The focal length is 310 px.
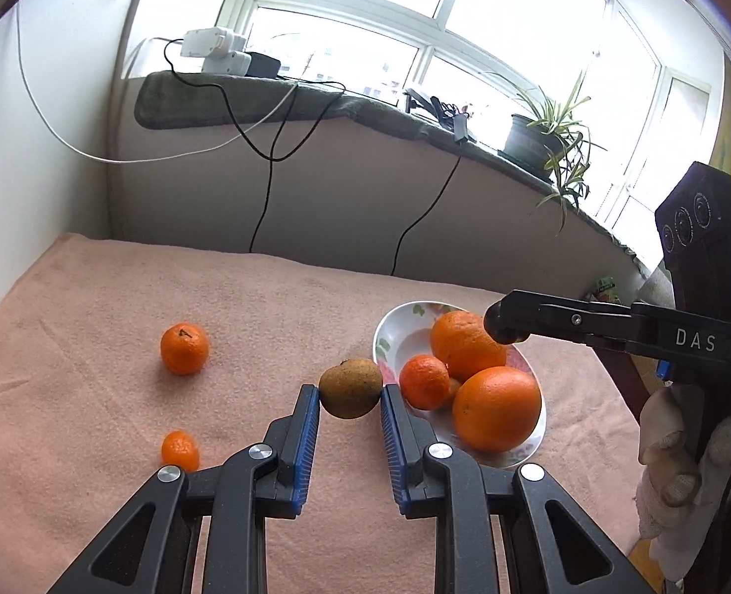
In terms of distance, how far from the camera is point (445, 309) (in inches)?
12.21

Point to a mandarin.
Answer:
[423, 382]

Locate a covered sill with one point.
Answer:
(256,104)

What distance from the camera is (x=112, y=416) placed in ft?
0.451

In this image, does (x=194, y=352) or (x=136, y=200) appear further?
(x=136, y=200)

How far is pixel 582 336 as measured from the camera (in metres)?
0.107

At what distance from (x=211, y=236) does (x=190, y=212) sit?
51 millimetres

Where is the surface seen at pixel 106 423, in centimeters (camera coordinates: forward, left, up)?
(13.1, 16.7, -8.0)

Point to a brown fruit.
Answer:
[350,388]

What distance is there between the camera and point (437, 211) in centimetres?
49.2

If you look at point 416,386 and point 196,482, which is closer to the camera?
point 196,482

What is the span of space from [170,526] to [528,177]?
64.0 cm

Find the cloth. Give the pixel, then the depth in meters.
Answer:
(107,308), 0.197 meters

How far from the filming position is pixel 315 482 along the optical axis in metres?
0.163

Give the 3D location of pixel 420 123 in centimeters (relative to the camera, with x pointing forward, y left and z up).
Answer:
(40.2, -8.5, 26.2)

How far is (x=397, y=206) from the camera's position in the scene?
1.537 ft

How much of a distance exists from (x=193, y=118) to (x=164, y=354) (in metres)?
0.331

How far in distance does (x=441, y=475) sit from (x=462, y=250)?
53.3 centimetres

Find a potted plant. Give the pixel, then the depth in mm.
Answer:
[550, 129], 422 mm

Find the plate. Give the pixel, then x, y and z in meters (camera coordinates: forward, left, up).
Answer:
[396, 328], at (0.271, -0.028, -0.027)

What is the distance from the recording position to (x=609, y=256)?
2.267 ft

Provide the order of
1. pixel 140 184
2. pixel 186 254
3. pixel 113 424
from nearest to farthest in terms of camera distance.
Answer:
pixel 113 424
pixel 186 254
pixel 140 184

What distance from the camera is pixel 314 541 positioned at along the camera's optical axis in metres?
0.130
